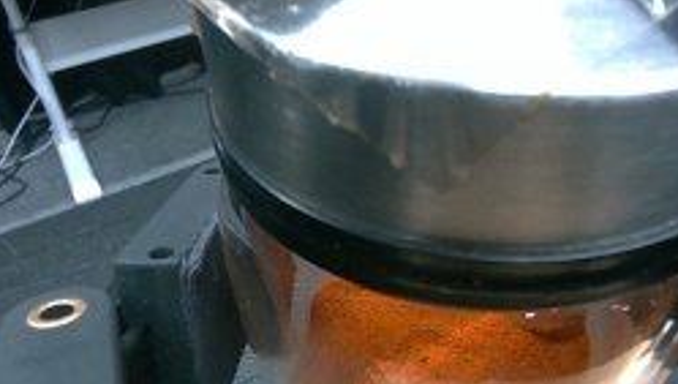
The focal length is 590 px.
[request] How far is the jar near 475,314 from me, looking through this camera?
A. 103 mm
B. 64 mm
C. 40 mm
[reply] B
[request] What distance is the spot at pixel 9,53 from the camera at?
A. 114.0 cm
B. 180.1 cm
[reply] B
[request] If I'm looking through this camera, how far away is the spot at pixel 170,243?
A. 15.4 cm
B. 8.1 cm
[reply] B
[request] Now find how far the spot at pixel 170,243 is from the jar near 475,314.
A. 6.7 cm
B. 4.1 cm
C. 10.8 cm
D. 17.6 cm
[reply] B
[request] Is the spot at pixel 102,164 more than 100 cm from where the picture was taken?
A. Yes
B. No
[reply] A
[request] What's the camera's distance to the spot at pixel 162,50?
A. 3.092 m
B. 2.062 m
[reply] B
